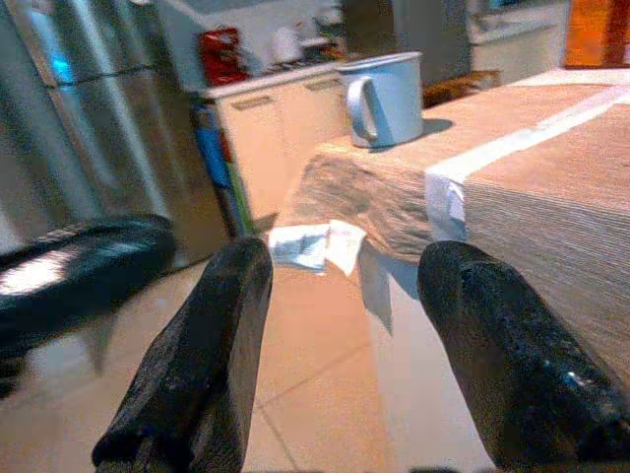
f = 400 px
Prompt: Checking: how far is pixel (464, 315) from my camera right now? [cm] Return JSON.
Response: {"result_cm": 7.7}

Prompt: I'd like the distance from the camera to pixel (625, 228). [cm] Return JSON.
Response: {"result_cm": 19.7}

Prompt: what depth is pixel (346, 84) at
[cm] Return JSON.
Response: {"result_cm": 39.1}

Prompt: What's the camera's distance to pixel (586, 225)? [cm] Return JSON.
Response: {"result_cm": 21.2}

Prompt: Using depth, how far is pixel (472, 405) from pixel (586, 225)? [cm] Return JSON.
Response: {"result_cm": 18.2}

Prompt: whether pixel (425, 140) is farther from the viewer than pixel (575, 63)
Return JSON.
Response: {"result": false}

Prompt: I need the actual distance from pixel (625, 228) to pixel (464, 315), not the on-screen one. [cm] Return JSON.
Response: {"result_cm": 17.4}

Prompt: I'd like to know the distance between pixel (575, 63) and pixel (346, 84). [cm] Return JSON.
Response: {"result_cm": 40.5}

